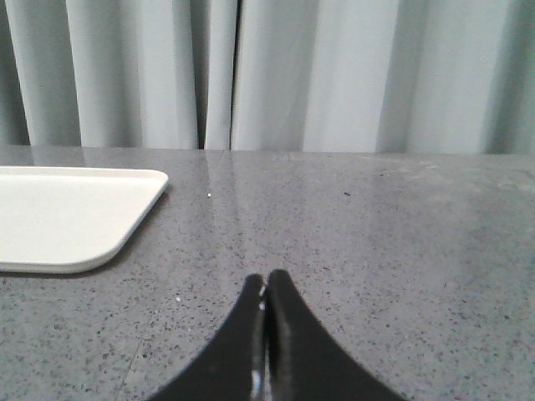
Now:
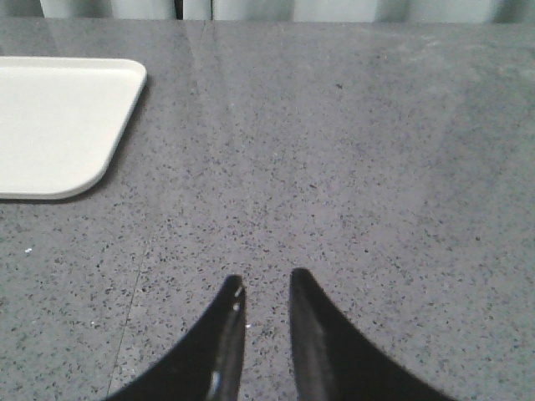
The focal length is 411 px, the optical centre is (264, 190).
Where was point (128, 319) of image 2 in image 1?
[124, 383]
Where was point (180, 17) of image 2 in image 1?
[201, 148]
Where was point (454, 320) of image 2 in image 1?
[496, 393]
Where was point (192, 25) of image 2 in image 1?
[212, 153]
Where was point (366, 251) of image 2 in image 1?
[387, 325]
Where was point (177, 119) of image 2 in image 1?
[193, 215]
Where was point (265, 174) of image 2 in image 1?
[277, 257]
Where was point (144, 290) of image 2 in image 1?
[144, 356]
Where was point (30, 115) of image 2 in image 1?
[54, 210]
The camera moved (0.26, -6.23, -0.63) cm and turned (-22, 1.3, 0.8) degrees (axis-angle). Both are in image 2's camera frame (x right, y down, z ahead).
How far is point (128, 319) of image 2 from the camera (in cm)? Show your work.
Match in image 1: (124, 383)
Lens distortion: small
Without the rotation = (124, 383) rotated by (22, -1.3, -0.8) degrees = (129, 215)
Shift in y = 215 - 319 = -104 px
Pixels from centre = 215 - 190 = 25 px
Depth = (focal length * move down - pixels from centre * move ahead) / shift = (411 * (-6.23) - 25 * (-0.63)) / (-104) = (-2560.53 - (-15.75)) / (-104) = -2544.78 / (-104) = 24.5 cm
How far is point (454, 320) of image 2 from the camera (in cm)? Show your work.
Match in image 1: (496, 393)
Lens distortion: small
Without the rotation = (496, 393) rotated by (22, -1.3, -0.8) degrees = (463, 217)
Shift in y = 217 - 320 = -103 px
Pixels from centre = 217 - 190 = 27 px
Depth = (focal length * move down - pixels from centre * move ahead) / shift = (411 * (-6.23) - 27 * (-0.63)) / (-103) = (-2560.53 - (-17.01)) / (-103) = -2543.52 / (-103) = 24.7 cm
